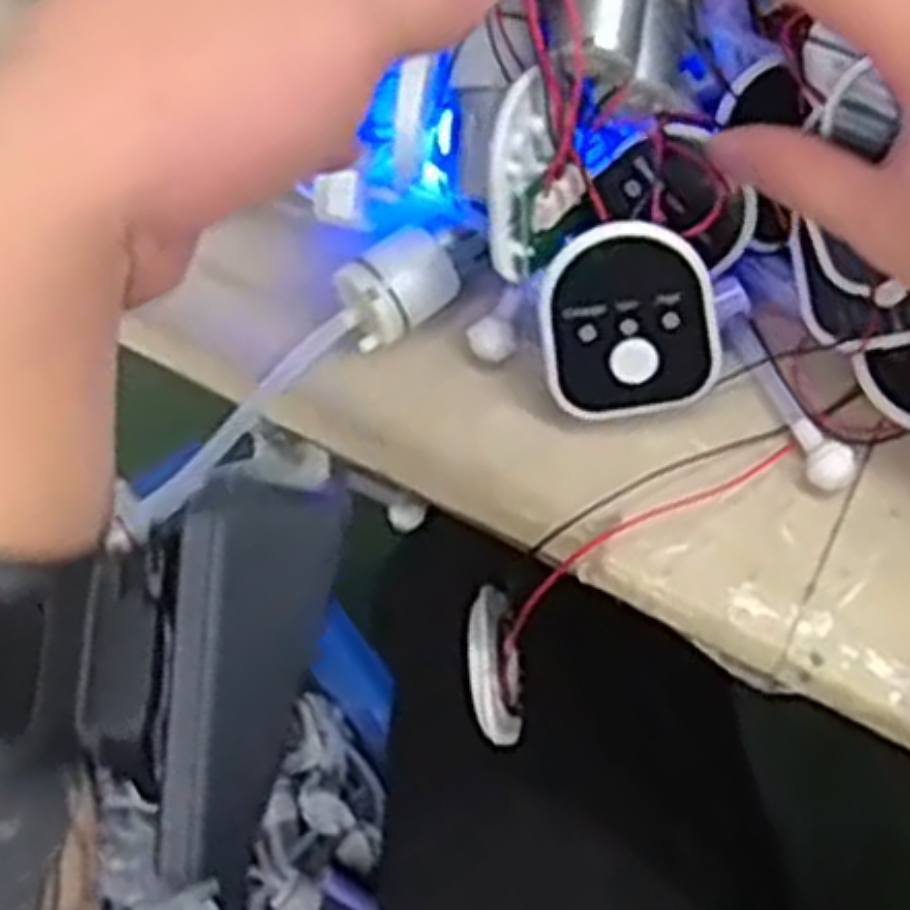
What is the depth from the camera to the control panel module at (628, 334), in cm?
39.2
